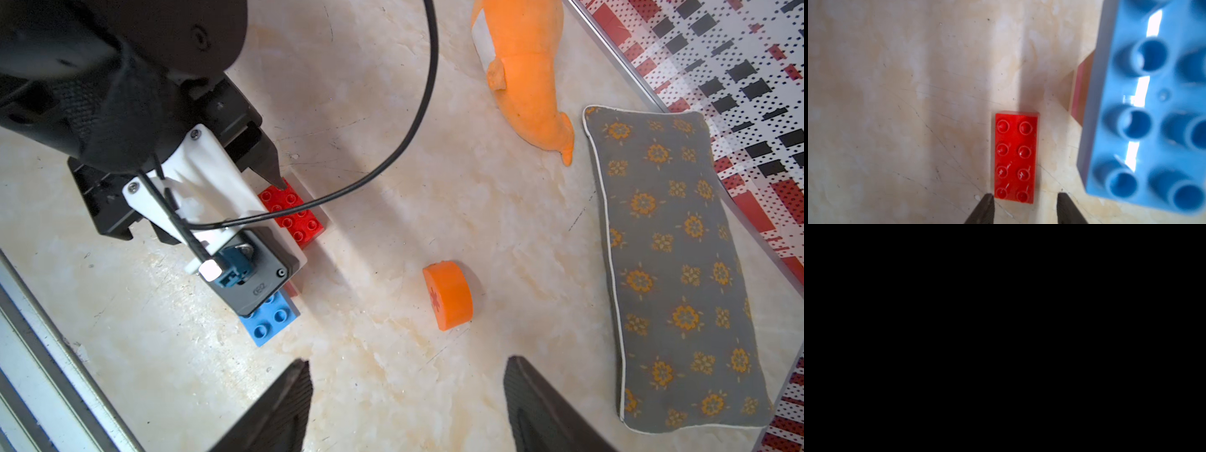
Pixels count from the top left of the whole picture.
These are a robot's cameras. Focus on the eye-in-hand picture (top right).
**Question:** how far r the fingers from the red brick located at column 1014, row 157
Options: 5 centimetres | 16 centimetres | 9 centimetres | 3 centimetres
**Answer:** 3 centimetres

